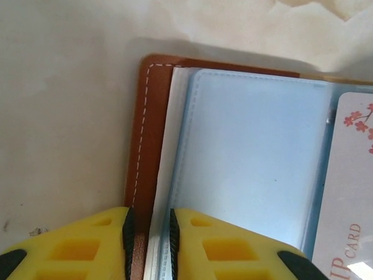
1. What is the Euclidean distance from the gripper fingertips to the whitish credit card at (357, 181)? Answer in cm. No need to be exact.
Estimated at 7 centimetres.
